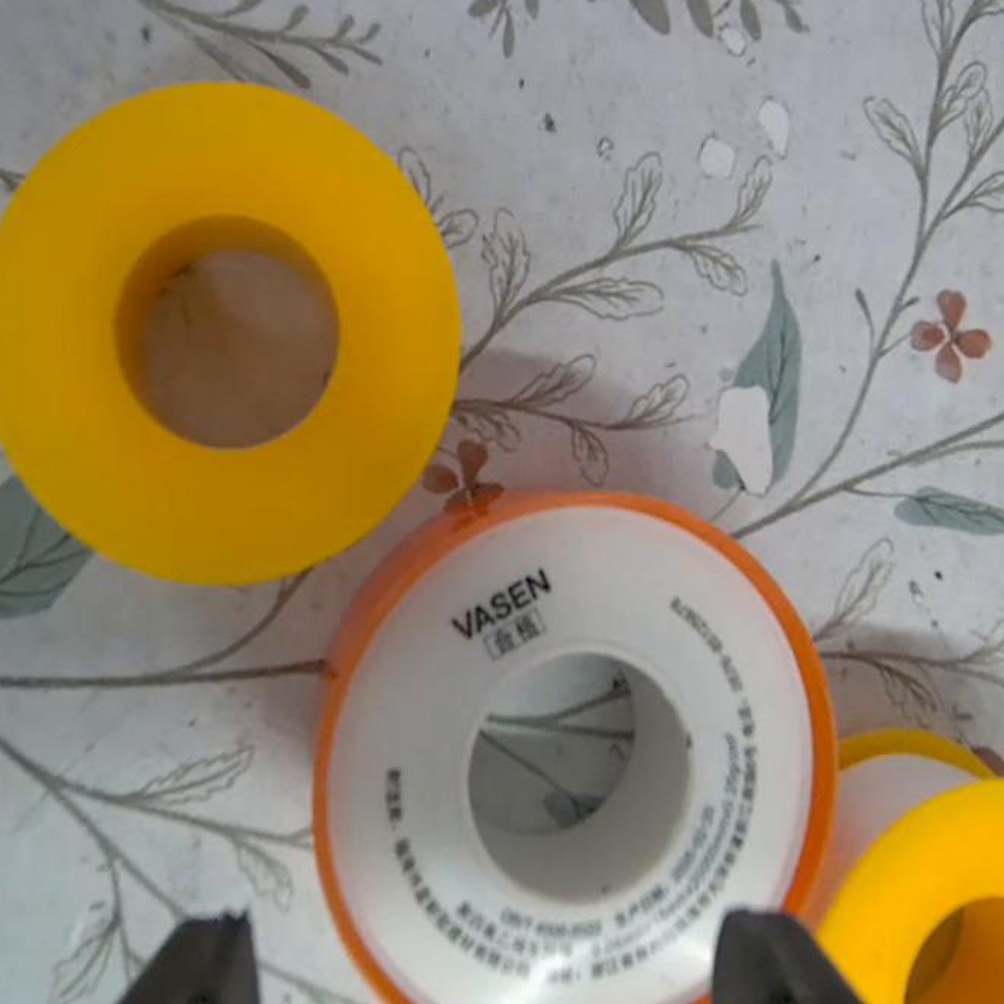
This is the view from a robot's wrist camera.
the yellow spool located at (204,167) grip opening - 5.7 centimeters
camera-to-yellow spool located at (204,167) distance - 12.6 centimeters
